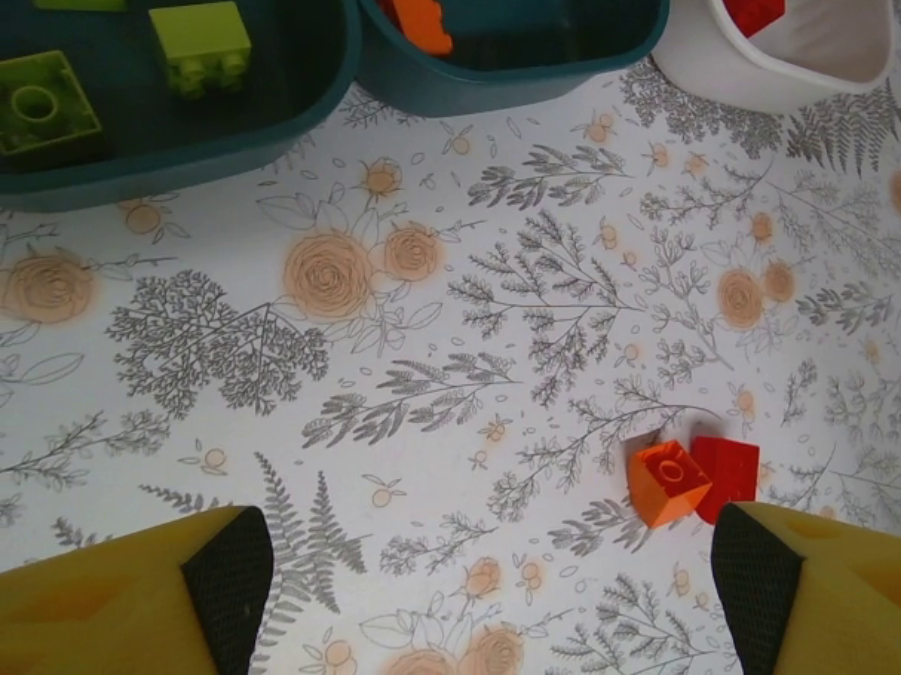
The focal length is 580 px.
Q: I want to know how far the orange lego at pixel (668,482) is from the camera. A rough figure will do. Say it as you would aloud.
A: Thirty centimetres
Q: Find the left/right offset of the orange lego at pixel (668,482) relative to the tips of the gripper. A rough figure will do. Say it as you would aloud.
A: Right: ten centimetres
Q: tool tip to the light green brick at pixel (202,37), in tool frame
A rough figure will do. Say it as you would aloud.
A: Left: eleven centimetres, up: seven centimetres, forward: eighteen centimetres
